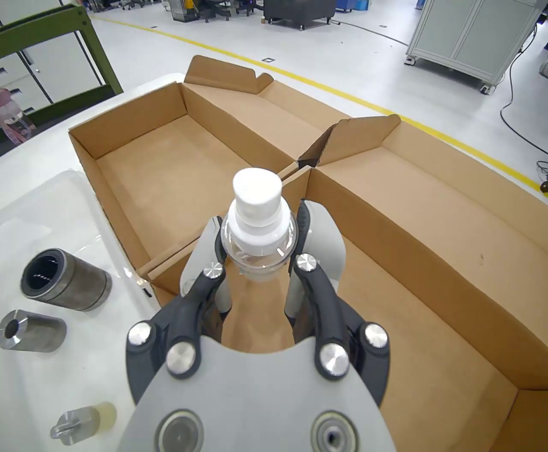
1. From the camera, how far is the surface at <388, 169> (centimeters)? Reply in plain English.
The surface at <388, 169> lies at roughly 28.8 centimeters from the camera.
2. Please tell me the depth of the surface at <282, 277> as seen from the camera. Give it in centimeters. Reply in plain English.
Along the camera's viewing axis, the surface at <282, 277> is 24.1 centimeters out.
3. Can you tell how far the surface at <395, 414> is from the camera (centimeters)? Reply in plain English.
In this image, the depth of the surface at <395, 414> is roughly 16.6 centimeters.
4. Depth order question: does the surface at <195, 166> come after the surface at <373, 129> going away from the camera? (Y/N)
Y
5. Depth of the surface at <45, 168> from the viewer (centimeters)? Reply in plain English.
Along the camera's viewing axis, the surface at <45, 168> is 36.9 centimeters out.
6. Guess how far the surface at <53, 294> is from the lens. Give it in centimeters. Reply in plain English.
The image puts the surface at <53, 294> at a depth of 18.2 centimeters.
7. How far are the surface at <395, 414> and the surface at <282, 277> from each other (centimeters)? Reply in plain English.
From the surface at <395, 414> to the surface at <282, 277> it is 16.5 centimeters.
